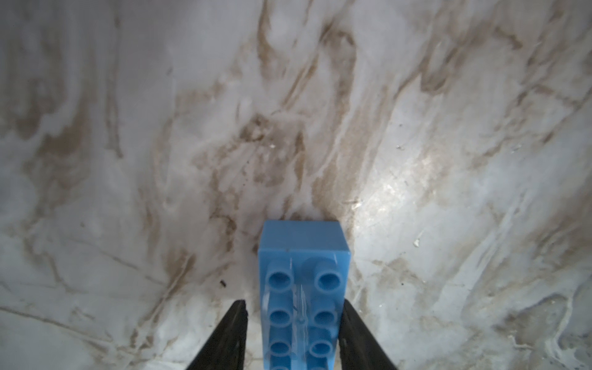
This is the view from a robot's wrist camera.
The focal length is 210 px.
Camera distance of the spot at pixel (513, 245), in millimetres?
The depth is 91 millimetres.
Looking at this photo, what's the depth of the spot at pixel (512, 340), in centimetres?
The camera is 11.4 centimetres from the spot at pixel (512, 340).
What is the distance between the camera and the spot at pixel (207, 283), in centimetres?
Looks like 10.0 centimetres.
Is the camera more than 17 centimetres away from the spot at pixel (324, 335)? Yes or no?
no
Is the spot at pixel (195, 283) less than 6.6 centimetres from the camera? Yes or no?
no
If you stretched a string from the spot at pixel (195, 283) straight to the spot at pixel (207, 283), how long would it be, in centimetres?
roughly 0.6 centimetres
